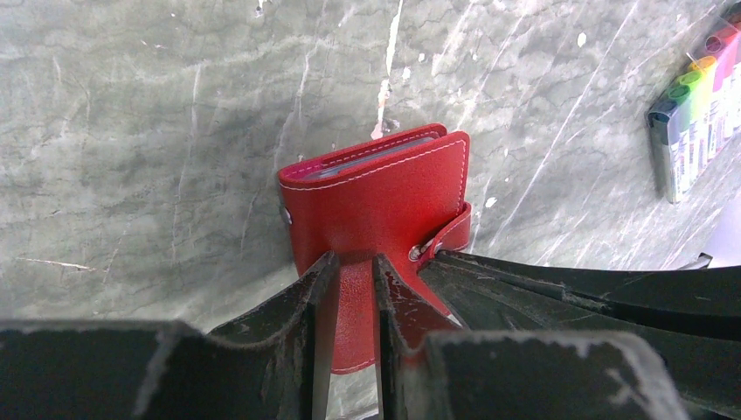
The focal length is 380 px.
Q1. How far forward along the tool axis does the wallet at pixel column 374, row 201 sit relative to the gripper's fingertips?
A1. 1.1 cm

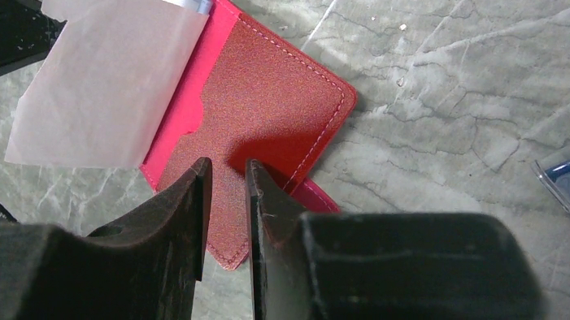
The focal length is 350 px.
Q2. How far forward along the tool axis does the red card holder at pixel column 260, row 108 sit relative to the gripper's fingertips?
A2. 1.8 cm

